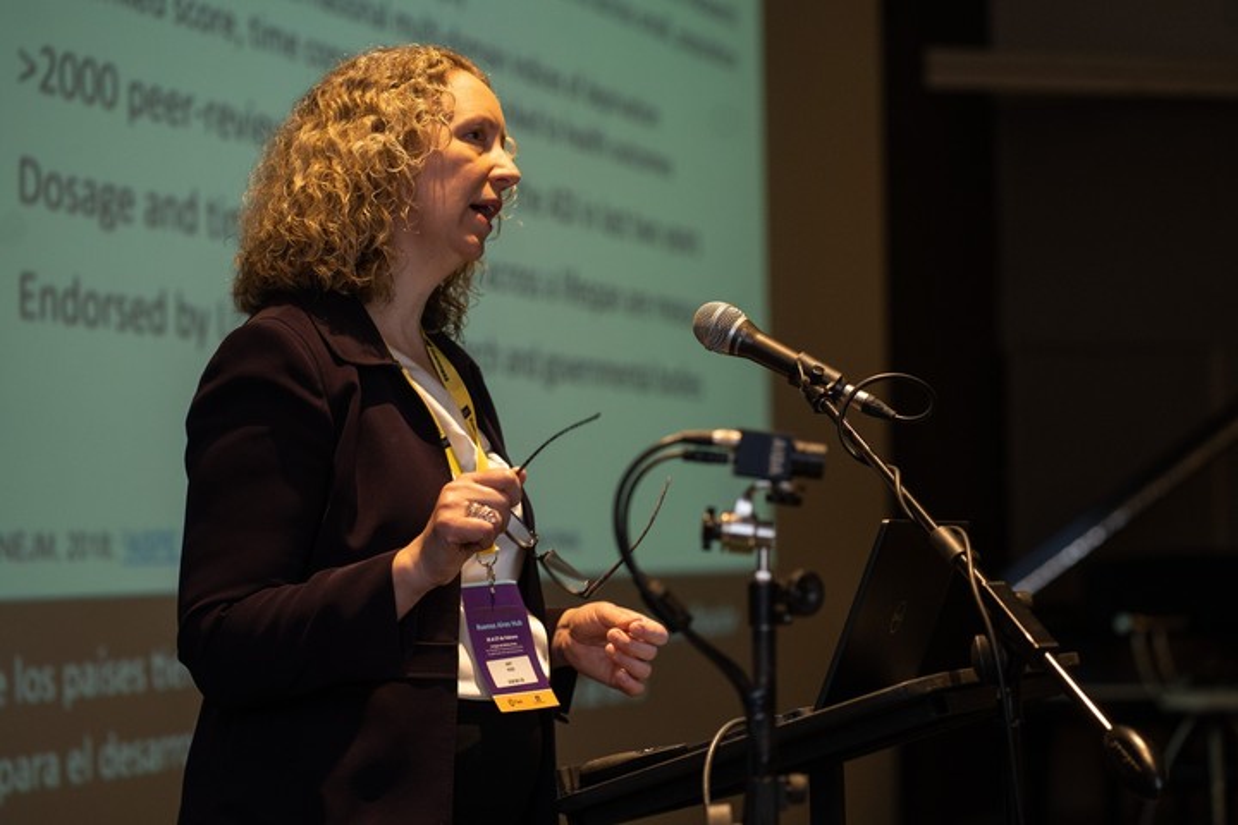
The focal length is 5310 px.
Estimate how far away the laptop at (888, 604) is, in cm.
491.8
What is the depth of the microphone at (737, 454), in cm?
466.7
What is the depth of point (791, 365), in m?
4.944
